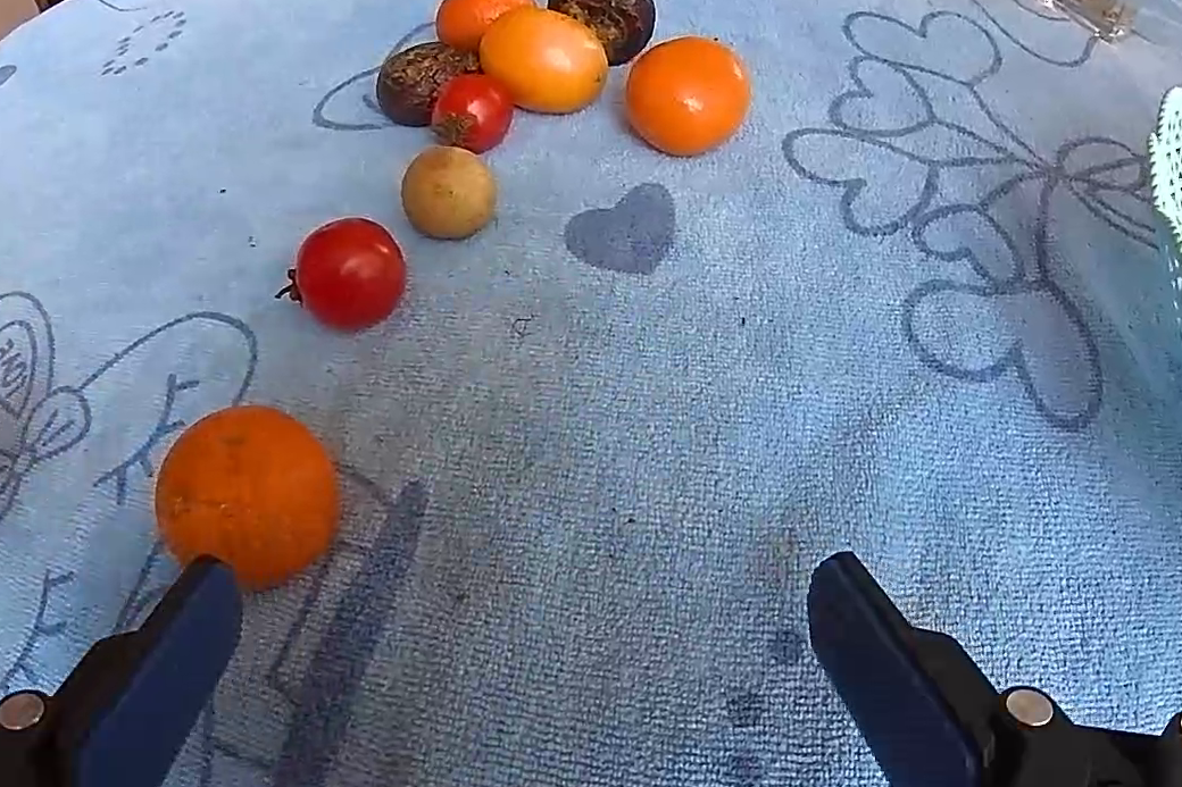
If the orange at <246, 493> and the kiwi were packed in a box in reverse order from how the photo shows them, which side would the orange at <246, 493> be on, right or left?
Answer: right
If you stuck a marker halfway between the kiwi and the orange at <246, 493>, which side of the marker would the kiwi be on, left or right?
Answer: right
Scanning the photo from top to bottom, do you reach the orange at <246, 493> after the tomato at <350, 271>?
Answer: yes
